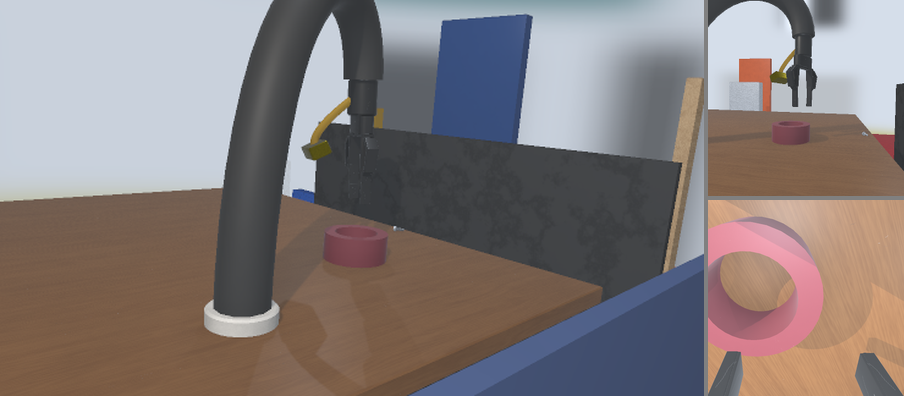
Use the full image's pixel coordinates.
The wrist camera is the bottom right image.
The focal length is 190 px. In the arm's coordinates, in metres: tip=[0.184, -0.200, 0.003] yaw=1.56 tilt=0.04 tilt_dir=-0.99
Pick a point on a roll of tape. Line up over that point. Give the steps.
Roll of tape: at (735, 319)
Where the gripper would land: (796, 316)
Error right in the picture ≈ -0.056 m
Error up in the picture ≈ -0.021 m
Picture right, in the arm's axes = (cos(yaw), sin(yaw)) = (cos(1.56), sin(1.56)) = (0.011, 1.000)
Picture up, in the arm's axes = (-sin(yaw), cos(yaw)) = (-1.000, 0.011)
Move = error right × picture right + error up × picture up = -0.056 × (0.011, 1.000) + (-0.021) × (-1.000, 0.011) = (0.020, -0.056) m
Goal = tip + move = (0.184, -0.200) + (0.020, -0.056) = (0.204, -0.256) m
Distance to move = √(0.020² + (-0.056)²) = 0.059 m
Already lined up (within 0.02 m)? 0.059 ≥ 0.02, so no
